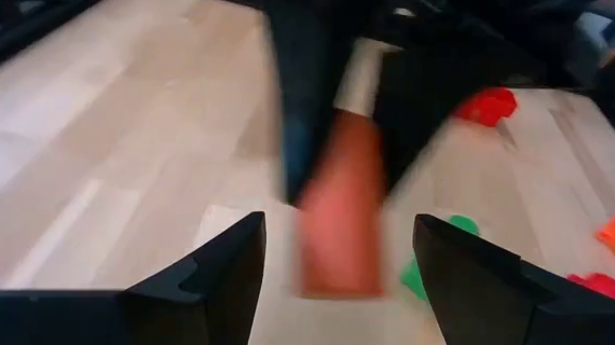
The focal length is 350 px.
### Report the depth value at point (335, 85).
Its depth is about 10.4 cm.

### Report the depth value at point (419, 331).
The depth is 23.5 cm.

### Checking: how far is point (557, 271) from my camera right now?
About 29.4 cm.

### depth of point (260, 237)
9.4 cm, roughly.

